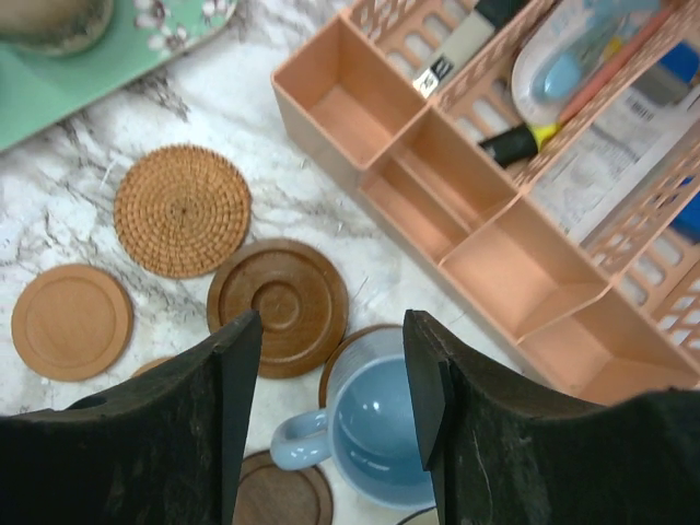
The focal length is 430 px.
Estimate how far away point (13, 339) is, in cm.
32.6
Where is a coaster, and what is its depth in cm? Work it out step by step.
Location: (183, 197)
Edges: (114, 211), (249, 211)
Size in pixels = 249 - 114 = 135 px
Real size ≈ 10.7 cm
Depth = focal length * real size / size in pixels = 430 * 10.7 / 135 = 34.1 cm
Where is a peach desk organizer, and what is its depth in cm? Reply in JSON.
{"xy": [538, 279], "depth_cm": 32.8}
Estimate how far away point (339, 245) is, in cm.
34.9
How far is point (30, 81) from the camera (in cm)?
34.3
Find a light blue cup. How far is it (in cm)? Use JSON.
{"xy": [365, 429], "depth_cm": 32.9}
